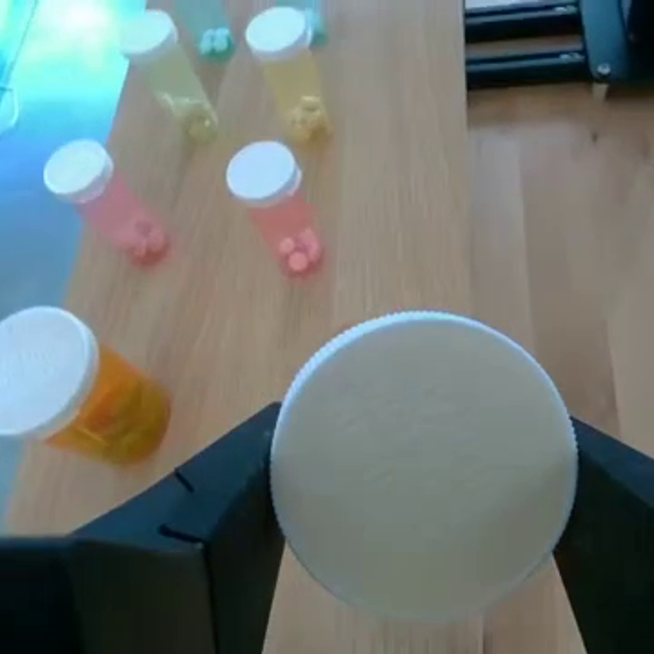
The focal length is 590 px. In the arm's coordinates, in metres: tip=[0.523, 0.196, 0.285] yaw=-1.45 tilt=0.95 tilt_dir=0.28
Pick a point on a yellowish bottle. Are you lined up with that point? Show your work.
Yellowish bottle: at (280, 35)
Spot straight below the gripper: (422, 436)
Gap right in the image ~ -0.054 m
Gap up in the image ~ 0.197 m
Image right, in the arm's axes = (cos(yaw), sin(yaw)) = (cos(-1.45), sin(-1.45)) = (0.121, -0.993)
Image up, in the arm's axes = (-sin(yaw), cos(yaw)) = (0.993, 0.121)
Move = gap right * image right + gap up * image up = -0.054 * (0.121, -0.993) + 0.197 * (0.993, 0.121) = (0.189, 0.077) m
Goal = tip + move = (0.523, 0.196) + (0.189, 0.077) = (0.712, 0.273) m
Distance to move = sqrt(0.189**2 + 0.077**2) = 0.204 m
Lined up (within 0.02 m)? 0.204 >= 0.02, so no
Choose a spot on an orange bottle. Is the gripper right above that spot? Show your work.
Orange bottle: at (49, 387)
Spot straight below the gripper: (422, 436)
Gap right in the image ~ -0.129 m
Gap up in the image ~ 0.048 m
Image right, in the arm's axes = (cos(yaw), sin(yaw)) = (cos(-1.45), sin(-1.45)) = (0.121, -0.993)
Image up, in the arm's axes = (-sin(yaw), cos(yaw)) = (0.993, 0.121)
Move = gap right * image right + gap up * image up = -0.129 * (0.121, -0.993) + 0.048 * (0.993, 0.121) = (0.032, 0.134) m
Goal = tip + move = (0.523, 0.196) + (0.032, 0.134) = (0.555, 0.330) m
Distance to move = sqrt(0.032**2 + 0.134**2) = 0.138 m
Lined up (within 0.02 m)? 0.138 >= 0.02, so no
